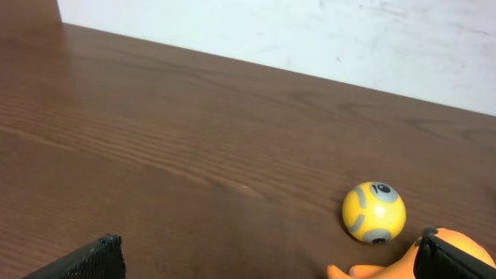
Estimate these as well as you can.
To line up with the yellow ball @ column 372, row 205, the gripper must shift right.
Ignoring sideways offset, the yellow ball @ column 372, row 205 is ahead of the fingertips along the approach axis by 15 centimeters.
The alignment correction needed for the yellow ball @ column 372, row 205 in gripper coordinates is 10 centimeters to the right and 10 centimeters down.
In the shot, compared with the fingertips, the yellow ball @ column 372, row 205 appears higher.
